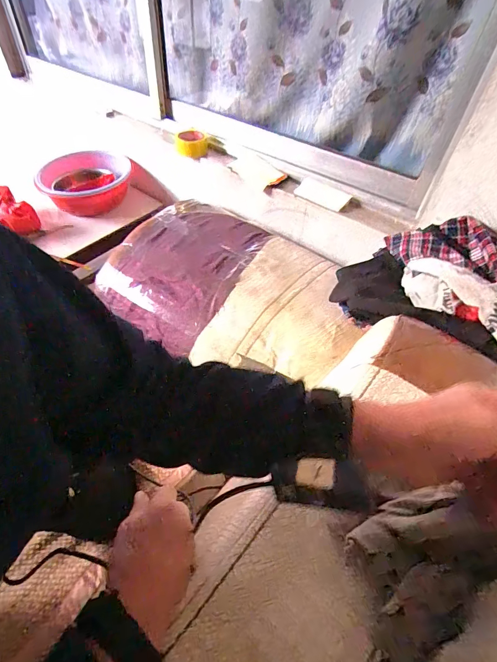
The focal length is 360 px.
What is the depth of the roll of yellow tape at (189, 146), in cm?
119.4
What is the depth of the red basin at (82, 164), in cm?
143.9
